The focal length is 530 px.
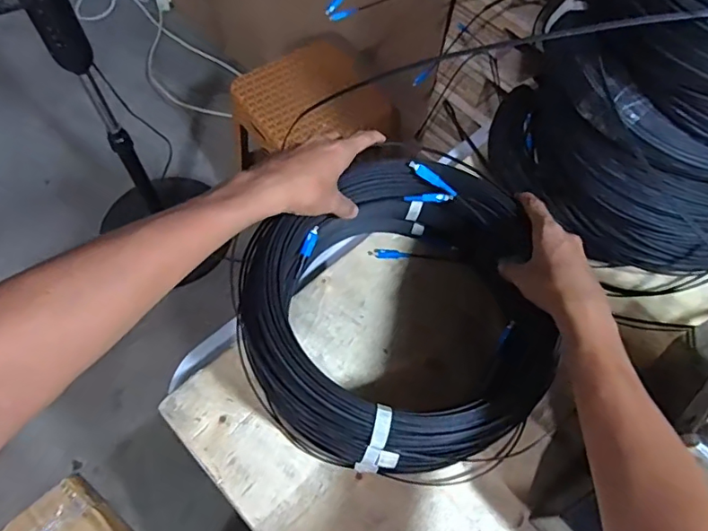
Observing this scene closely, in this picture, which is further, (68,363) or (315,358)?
(315,358)

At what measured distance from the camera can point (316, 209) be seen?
0.491m

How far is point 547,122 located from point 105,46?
74.06 inches

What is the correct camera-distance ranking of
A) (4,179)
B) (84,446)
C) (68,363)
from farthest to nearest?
1. (4,179)
2. (84,446)
3. (68,363)

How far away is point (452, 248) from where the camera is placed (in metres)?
0.662

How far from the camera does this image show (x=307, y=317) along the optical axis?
627 mm

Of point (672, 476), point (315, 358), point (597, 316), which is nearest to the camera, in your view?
point (672, 476)

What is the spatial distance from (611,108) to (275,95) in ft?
2.798

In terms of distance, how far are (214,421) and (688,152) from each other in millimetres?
563

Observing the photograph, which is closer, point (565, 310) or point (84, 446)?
point (565, 310)

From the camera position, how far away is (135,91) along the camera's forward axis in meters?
1.644

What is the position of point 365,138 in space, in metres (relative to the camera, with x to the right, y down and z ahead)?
(0.012, -0.131, 0.547)

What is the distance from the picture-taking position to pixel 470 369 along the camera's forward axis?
59.0 centimetres

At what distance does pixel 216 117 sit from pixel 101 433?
1.088 meters

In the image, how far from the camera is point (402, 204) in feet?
2.007

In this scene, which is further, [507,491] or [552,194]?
[552,194]

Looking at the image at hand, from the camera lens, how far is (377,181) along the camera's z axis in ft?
1.830

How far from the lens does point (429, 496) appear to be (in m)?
0.539

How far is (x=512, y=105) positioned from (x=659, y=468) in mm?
557

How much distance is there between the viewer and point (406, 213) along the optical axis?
2.052 feet

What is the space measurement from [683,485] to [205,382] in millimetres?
454

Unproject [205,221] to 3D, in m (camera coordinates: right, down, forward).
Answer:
(-0.112, -0.033, 0.403)

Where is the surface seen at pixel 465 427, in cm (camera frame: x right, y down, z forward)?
(9.3, 13.5, 44.0)
